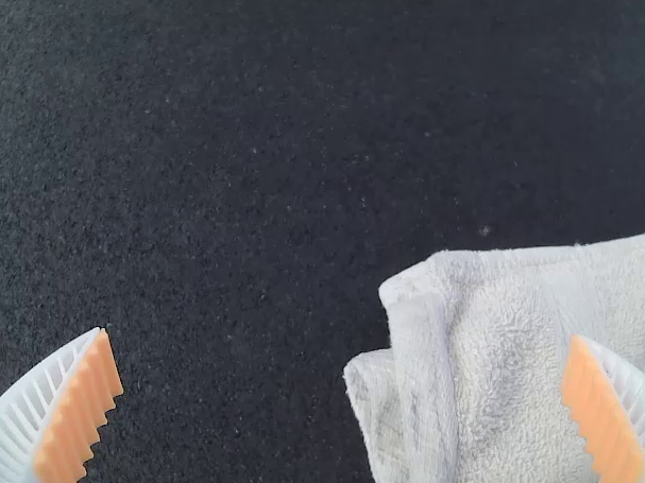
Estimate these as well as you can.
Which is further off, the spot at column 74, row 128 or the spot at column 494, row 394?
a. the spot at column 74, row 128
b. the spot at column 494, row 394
a
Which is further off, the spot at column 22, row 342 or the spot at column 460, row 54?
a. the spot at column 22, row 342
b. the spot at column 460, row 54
b
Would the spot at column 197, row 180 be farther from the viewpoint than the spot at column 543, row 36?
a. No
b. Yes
a
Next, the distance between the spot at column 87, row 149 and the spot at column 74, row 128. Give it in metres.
0.014 meters
